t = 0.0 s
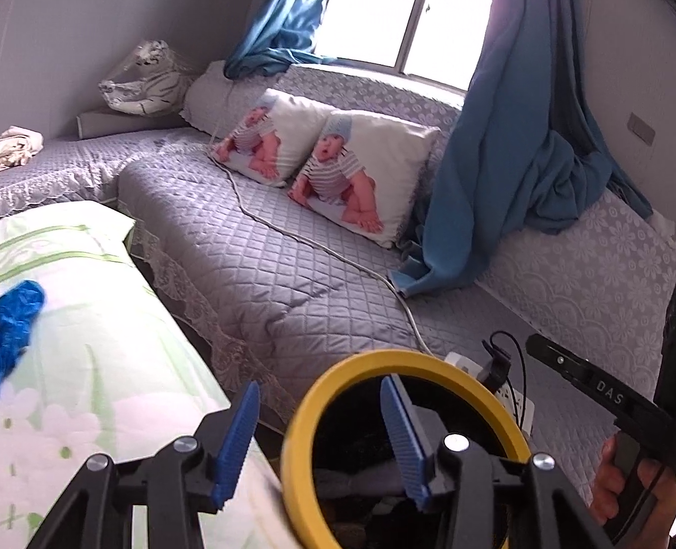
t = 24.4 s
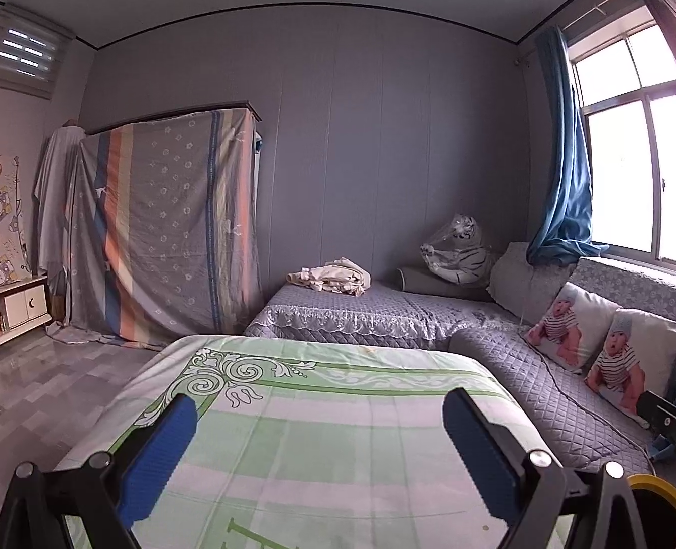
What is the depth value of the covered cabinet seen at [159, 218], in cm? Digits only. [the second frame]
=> 179.6
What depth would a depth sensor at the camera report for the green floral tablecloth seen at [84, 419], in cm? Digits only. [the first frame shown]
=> 13.9
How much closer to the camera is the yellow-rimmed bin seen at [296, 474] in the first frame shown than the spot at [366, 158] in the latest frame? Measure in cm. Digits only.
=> 209.4
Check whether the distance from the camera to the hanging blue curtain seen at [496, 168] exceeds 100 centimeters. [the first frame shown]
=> no
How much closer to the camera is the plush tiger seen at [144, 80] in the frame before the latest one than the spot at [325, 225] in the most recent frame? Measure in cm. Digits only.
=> 103.5
